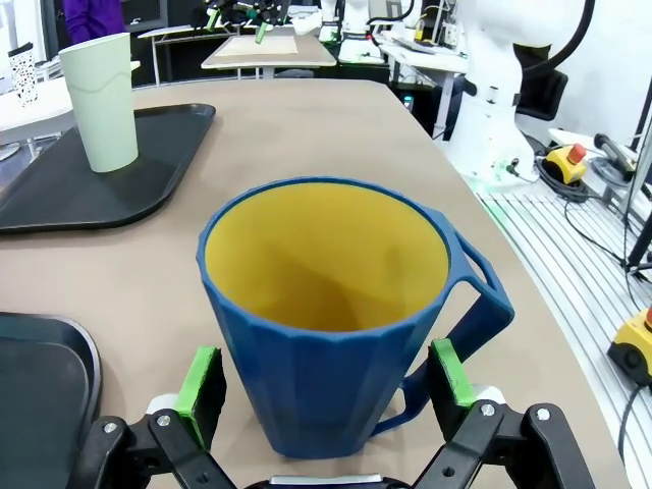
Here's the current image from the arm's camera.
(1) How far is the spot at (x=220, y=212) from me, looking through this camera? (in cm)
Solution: 11.9 cm.
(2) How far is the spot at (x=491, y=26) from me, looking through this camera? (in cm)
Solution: 54.3 cm.
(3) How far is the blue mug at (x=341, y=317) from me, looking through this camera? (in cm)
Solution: 17.3 cm.
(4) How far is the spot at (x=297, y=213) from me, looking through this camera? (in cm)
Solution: 14.3 cm.
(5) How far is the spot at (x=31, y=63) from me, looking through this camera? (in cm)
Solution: 68.8 cm.
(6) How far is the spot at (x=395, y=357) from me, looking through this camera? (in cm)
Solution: 9.4 cm.
